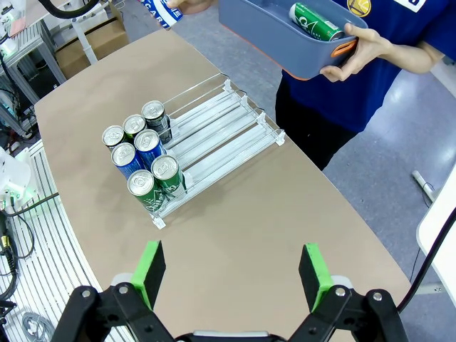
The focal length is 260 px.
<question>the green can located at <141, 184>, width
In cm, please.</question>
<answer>4.5 cm</answer>
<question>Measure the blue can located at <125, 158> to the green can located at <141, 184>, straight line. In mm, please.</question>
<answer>69 mm</answer>
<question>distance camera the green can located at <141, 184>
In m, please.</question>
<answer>0.452 m</answer>
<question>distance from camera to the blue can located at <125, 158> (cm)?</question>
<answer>47.3 cm</answer>
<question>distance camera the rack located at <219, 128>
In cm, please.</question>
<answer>66.0 cm</answer>
